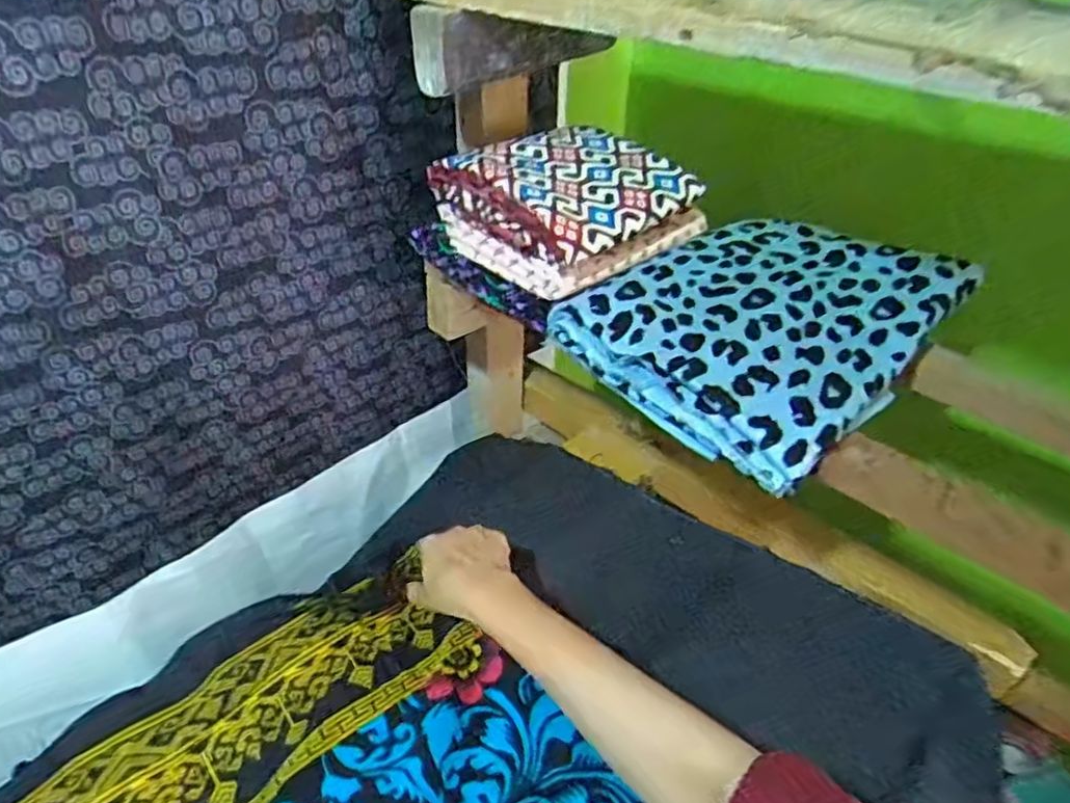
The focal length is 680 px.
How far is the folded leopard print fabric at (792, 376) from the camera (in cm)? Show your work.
Opposite edges: (556, 304), (796, 489)
Physical size ≈ 22.7 cm
Size in the image = √((796 − 556)² + (489 − 304)²) = 303 px
Depth = focal length × physical size ÷ size in the image = 680 × 22.7 ÷ 303 = 50.9 cm
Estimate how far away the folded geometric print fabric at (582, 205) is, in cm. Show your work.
Opposite edges: (453, 248), (697, 176)
Physical size ≈ 21.2 cm
Size in the image = √((697 − 453)² + (248 − 176)²) = 254 px
Depth = focal length × physical size ÷ size in the image = 680 × 21.2 ÷ 254 = 56.8 cm
